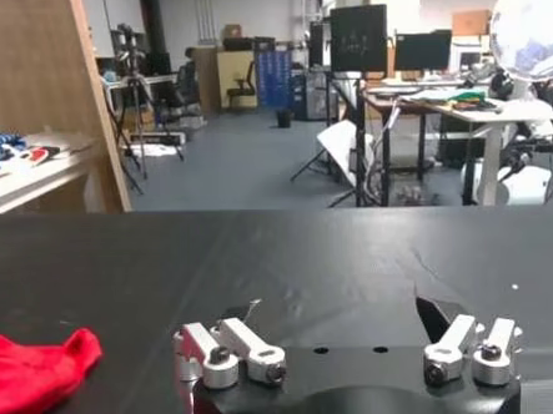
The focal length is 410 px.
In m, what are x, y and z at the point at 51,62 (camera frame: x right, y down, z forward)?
(-0.749, -0.484, 1.466)

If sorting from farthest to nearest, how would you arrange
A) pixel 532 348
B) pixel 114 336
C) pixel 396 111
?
pixel 396 111
pixel 114 336
pixel 532 348

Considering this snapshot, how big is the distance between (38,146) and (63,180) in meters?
0.117

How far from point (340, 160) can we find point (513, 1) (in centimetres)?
193.1

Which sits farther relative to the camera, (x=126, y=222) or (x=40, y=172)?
(x=40, y=172)

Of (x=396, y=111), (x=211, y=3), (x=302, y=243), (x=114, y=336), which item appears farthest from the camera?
(x=211, y=3)

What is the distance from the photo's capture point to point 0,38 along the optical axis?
1.419 m

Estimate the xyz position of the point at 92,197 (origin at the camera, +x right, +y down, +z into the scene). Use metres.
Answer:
(-0.559, -0.028, 1.329)

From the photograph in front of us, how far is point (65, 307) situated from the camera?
1.503 feet

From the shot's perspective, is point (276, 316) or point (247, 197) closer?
point (276, 316)

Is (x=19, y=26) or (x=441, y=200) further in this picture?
(x=441, y=200)

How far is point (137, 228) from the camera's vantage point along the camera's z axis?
643mm

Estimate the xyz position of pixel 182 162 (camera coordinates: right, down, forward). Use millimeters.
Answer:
(-955, -458, 4399)

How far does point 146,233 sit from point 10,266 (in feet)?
0.545

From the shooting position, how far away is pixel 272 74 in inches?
277.54

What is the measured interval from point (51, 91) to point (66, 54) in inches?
5.46

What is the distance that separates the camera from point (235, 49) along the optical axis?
6859 mm

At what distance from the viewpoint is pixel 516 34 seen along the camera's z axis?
1344 millimetres

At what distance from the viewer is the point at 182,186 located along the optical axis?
3630 mm

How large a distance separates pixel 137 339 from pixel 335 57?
206.8cm

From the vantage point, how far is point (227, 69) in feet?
22.852

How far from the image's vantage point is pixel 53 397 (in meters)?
0.329

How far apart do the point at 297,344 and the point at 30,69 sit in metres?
1.497
